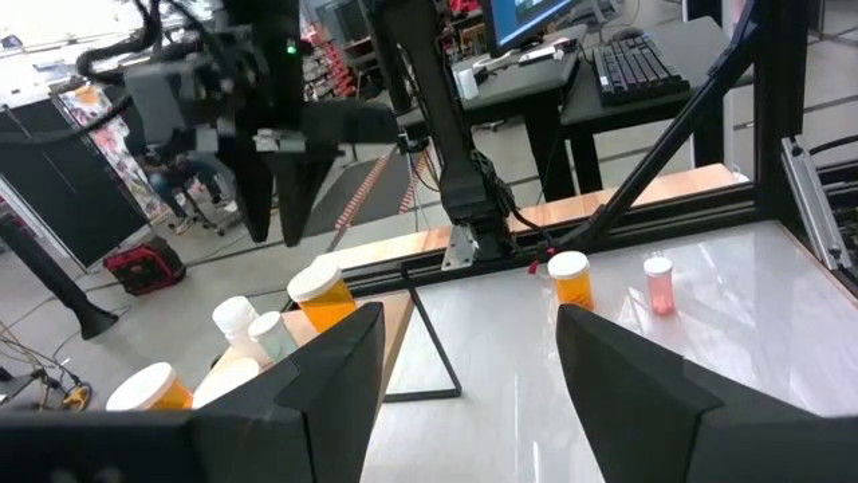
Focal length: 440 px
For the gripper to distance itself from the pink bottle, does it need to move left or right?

left

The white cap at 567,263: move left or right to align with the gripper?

left

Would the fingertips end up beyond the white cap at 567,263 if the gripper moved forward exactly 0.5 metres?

yep

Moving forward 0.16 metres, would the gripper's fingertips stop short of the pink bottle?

yep

